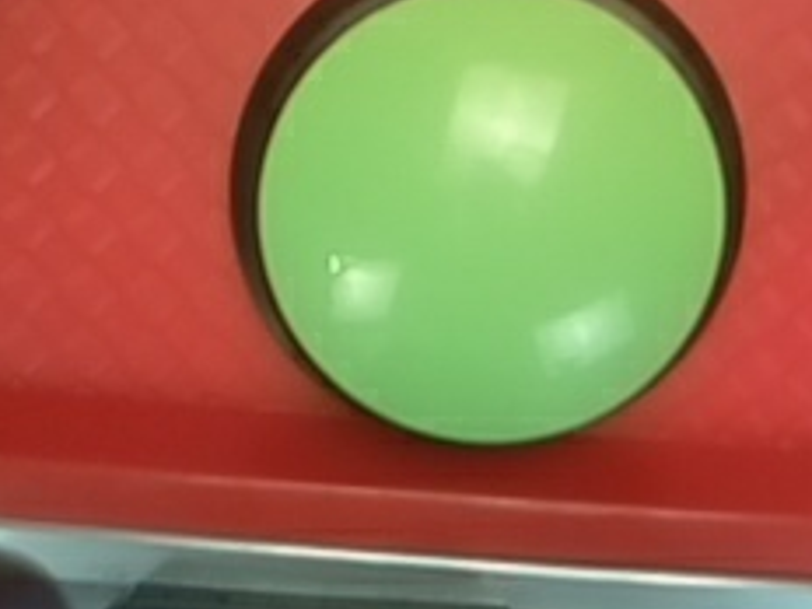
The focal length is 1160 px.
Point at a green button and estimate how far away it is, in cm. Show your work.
Position in the image: (498, 218)
Endpoints: (277, 85), (712, 303)
Size in pixels = √((712 - 277)² + (303 - 85)²) = 487 px
Actual size ≈ 7.3 cm
Depth = focal length · actual size / size in pixels = 1160 · 7.3 / 487 = 17.4 cm
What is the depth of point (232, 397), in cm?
20.9
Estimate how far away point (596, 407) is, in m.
0.177
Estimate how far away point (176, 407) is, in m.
0.208
